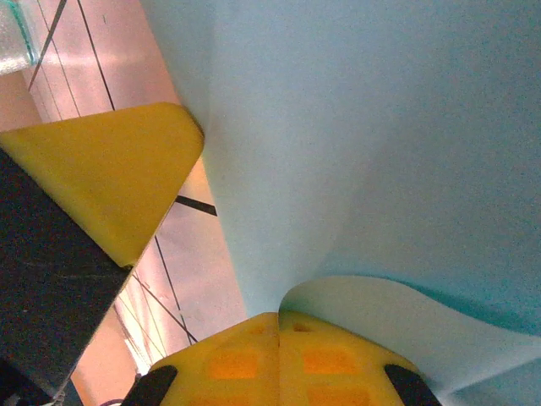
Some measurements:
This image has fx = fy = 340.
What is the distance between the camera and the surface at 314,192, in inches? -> 3 in.
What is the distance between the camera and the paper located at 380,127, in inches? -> 2 in.
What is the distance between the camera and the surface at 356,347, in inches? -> 3 in.
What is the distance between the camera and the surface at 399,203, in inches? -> 2 in.
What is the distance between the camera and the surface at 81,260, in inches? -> 3 in.
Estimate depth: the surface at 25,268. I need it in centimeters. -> 7 cm.
